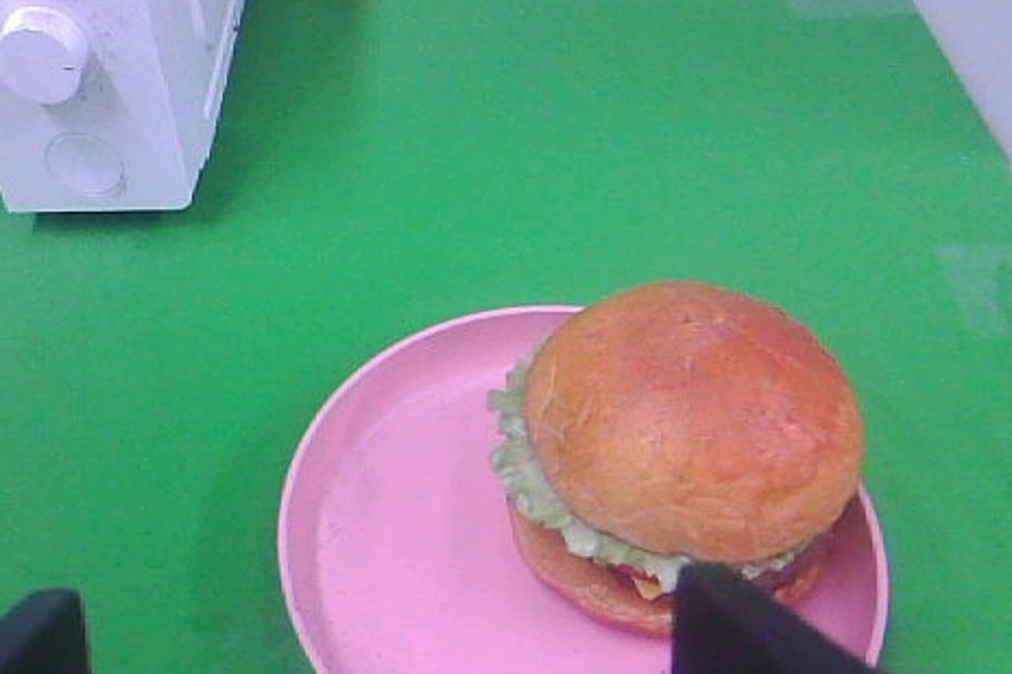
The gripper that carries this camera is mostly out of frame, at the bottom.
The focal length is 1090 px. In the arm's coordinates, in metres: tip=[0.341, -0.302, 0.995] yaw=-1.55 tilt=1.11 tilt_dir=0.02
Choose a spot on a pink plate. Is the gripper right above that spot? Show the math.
Pink plate: pixel (408, 603)
Where the gripper would land: below the image
Gap right in the image ≈ 0.022 m
Gap up in the image ≈ 0.148 m
Image right, in the arm's axes = (cos(yaw), sin(yaw)) = (cos(-1.55), sin(-1.55)) = (0.021, -1.000)
Image up, in the arm's axes = (-sin(yaw), cos(yaw)) = (1.000, 0.021)
Move = gap right × image right + gap up × image up = 0.022 × (0.021, -1.000) + 0.148 × (1.000, 0.021) = (0.148, -0.019) m
Goal = tip + move = (0.341, -0.302) + (0.148, -0.019) = (0.489, -0.321) m
Length of the move = √(0.148² + (-0.019)²) = 0.149 m
Lined up (within 0.02 m)? 0.149 ≥ 0.02, so no
